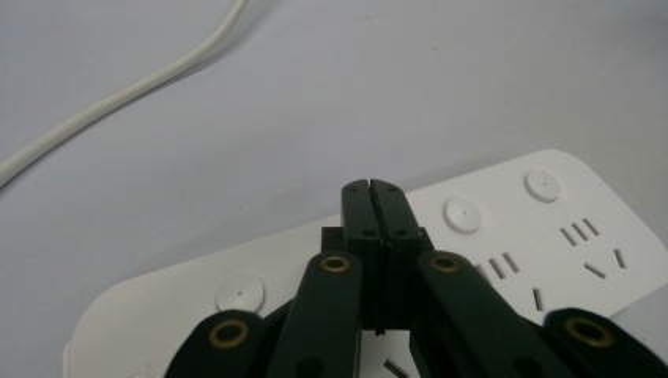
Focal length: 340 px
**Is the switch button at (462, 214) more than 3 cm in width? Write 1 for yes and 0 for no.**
0

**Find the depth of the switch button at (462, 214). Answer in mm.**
Estimated at 127 mm.

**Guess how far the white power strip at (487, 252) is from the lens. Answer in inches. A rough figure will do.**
5 in from the camera.

